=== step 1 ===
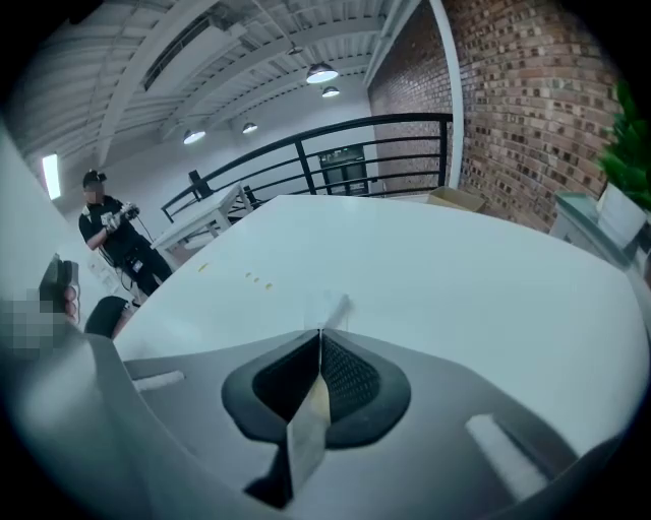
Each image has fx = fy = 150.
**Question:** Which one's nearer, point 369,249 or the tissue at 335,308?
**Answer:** The tissue at 335,308.

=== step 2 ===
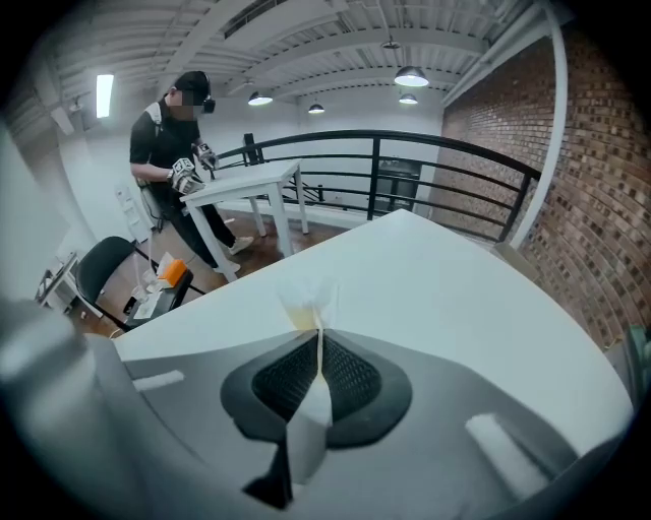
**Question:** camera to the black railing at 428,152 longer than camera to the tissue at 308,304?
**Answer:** Yes.

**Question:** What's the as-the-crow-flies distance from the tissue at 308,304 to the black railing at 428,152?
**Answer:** About 654.1 cm.

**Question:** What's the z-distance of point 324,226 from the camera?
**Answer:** About 176.8 cm.

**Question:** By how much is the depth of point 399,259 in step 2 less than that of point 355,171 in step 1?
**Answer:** 557.3 cm.

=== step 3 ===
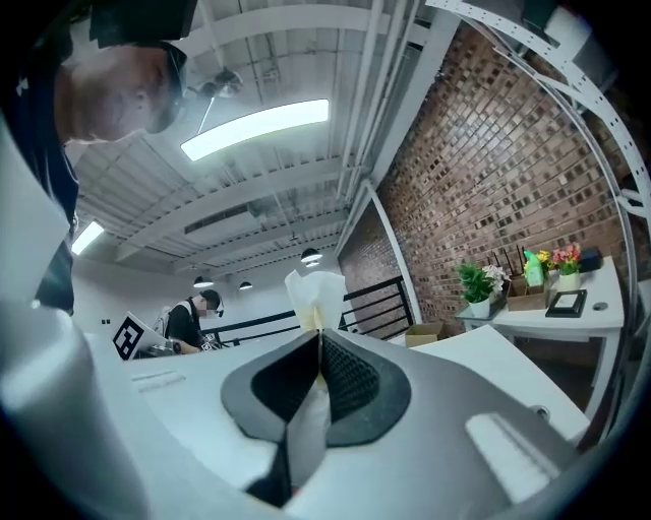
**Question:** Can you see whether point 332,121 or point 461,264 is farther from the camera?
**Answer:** Point 332,121.

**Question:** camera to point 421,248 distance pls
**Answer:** About 162.7 cm.

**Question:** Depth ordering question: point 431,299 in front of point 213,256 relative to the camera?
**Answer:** Yes.

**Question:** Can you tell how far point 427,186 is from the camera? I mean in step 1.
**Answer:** About 190.9 cm.

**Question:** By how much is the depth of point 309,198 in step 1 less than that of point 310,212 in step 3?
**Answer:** 323.7 cm.

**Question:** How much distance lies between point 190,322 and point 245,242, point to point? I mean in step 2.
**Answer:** About 165.1 cm.

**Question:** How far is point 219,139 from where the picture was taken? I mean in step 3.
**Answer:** About 87.7 cm.

